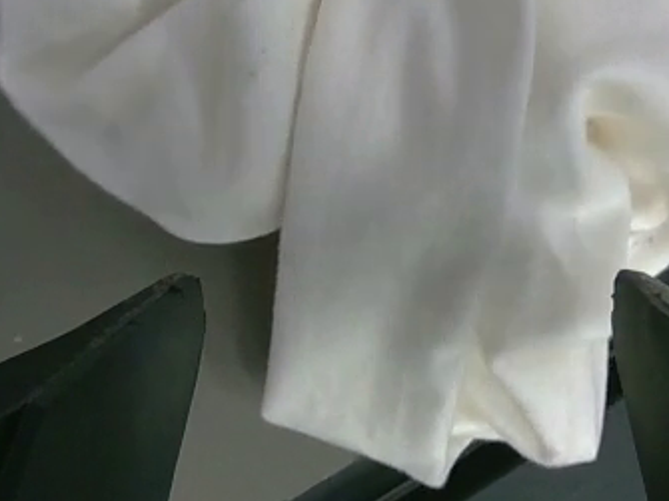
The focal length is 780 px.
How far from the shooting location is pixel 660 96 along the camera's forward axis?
0.146 meters

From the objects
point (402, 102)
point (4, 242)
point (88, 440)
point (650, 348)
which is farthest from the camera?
point (4, 242)

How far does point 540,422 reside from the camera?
18.7 cm

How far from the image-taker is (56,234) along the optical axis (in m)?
0.182

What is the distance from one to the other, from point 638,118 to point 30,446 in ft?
0.408

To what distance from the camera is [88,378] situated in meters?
0.101

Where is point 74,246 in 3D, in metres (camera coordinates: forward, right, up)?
(0.184, -0.059, 0.001)

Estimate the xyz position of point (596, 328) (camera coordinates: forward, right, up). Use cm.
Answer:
(17.4, 5.9, -1.8)

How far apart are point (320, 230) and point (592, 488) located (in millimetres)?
184

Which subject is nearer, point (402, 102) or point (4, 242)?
point (402, 102)

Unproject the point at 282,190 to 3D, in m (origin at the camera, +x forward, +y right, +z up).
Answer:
(0.166, -0.011, 0.013)

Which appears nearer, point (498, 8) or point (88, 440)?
point (88, 440)

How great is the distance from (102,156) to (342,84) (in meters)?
0.051

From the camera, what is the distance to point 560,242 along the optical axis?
0.162 meters

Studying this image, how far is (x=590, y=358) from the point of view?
182 mm

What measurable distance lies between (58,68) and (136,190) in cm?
2.8

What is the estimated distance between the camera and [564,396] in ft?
0.605

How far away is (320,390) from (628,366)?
7.5 centimetres

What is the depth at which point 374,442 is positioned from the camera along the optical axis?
18.8cm

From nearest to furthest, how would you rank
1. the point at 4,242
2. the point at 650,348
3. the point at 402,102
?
the point at 650,348 → the point at 402,102 → the point at 4,242

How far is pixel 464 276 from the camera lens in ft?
0.534

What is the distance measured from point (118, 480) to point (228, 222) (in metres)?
0.067

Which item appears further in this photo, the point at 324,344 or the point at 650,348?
the point at 324,344
